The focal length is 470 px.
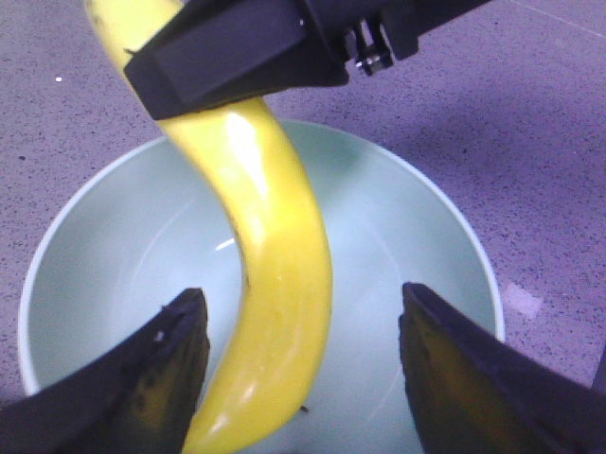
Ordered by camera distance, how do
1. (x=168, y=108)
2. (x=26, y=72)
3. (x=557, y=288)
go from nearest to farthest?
(x=168, y=108) < (x=557, y=288) < (x=26, y=72)

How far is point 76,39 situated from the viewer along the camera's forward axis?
1.435ft

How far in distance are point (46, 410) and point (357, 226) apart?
0.221m

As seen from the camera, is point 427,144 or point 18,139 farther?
point 427,144

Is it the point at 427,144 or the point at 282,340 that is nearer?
the point at 282,340

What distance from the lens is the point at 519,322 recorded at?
1.034 feet

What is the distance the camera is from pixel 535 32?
22.08 inches

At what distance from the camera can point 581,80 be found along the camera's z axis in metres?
0.509

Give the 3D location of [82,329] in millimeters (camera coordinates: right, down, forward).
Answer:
(-97, 53, 206)

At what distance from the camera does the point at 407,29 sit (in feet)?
0.442

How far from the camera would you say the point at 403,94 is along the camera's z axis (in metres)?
0.456

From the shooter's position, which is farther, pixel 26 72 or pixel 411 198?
pixel 26 72

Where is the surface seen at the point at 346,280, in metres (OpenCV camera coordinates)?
(0.025, 0.043, 0.279)

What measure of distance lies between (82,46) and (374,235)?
0.336m

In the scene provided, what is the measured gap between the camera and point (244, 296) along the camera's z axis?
16.0 centimetres

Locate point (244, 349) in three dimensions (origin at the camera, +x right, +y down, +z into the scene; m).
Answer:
(-0.020, 0.047, 0.156)

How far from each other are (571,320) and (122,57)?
1.052 ft

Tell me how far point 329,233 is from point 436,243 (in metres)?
0.071

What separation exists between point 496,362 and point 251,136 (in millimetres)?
103

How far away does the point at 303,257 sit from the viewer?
0.157 meters

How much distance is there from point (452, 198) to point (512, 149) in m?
0.095

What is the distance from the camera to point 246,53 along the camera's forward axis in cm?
13.3

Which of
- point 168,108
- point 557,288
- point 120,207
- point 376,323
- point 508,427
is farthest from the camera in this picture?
point 557,288
